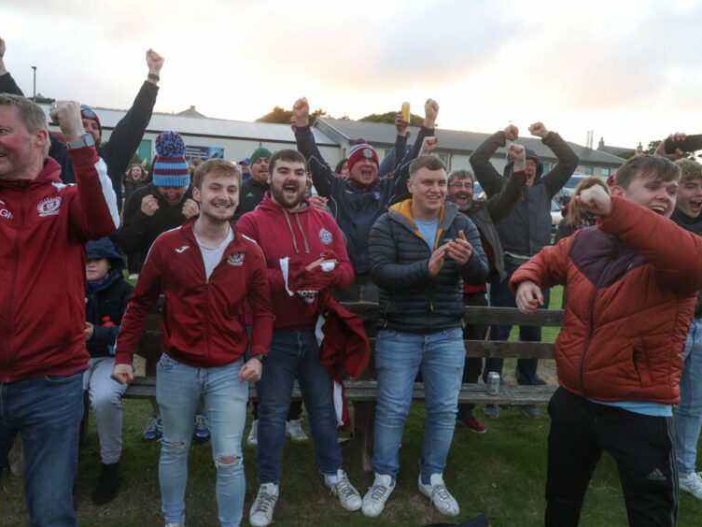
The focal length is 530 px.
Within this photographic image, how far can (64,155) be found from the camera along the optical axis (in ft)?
12.7

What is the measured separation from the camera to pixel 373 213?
4.72 metres

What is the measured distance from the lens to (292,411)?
463 centimetres

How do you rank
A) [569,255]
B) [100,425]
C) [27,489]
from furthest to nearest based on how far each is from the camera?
1. [100,425]
2. [569,255]
3. [27,489]

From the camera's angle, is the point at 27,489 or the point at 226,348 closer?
the point at 27,489

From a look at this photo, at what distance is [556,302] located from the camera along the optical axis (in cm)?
1031

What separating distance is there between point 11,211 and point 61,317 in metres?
0.50

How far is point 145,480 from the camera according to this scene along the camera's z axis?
3816 millimetres

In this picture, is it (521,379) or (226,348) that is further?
(521,379)

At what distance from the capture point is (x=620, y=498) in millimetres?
3867

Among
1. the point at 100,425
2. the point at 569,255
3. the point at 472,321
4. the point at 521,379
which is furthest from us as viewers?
the point at 521,379

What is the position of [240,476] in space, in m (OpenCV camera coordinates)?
(-0.63, 1.21, 3.00)

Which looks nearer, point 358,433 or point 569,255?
point 569,255

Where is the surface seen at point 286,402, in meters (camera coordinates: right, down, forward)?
(-0.43, 0.92, 3.51)

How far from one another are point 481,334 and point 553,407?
7.61 feet

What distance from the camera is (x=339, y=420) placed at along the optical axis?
11.9 feet

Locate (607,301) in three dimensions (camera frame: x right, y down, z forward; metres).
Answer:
(1.16, 0.17, 2.42)

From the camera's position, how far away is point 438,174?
11.9ft

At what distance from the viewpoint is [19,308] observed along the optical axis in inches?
86.2

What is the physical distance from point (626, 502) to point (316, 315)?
2019 millimetres

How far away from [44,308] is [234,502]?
1530mm

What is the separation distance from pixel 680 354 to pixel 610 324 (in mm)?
343

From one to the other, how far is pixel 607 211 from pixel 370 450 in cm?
275
